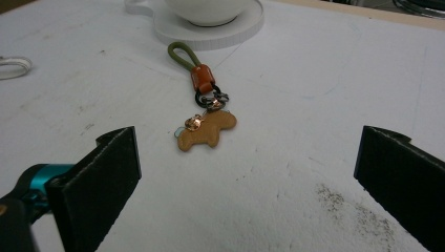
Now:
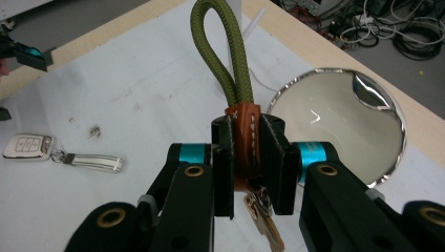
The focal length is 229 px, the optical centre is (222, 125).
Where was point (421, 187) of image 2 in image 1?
[299, 17]
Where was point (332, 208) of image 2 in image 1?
on the gripper
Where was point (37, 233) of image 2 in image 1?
out of view
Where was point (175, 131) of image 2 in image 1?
[88, 40]
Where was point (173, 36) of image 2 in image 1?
out of view
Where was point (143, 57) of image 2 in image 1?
[50, 13]
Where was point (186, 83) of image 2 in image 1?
[95, 16]
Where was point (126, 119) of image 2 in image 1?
[34, 45]
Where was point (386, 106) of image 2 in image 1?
out of view
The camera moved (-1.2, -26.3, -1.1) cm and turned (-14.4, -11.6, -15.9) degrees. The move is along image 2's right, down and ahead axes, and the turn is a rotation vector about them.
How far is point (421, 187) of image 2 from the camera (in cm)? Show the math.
Match in image 1: (299, 17)
Lens distortion: small
Corrected for the turn = (299, 17) rotated by (14.4, 11.6, 15.9) degrees = (420, -41)
Parallax in y = -41 - 187 = -228 px
Pixels from centre = -41 - 125 = -166 px
Depth = (focal length * move down - pixels from centre * move ahead) / parallax = (229 * (-26.3) - (-166) * (-1.1)) / (-228) = (-6022.7 - 182.6) / (-228) = -6205.3 / (-228) = 27.2 cm
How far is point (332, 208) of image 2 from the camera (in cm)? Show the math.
Match in image 1: it moves with the camera, so can't triangulate
Depth ~ 5.5 cm
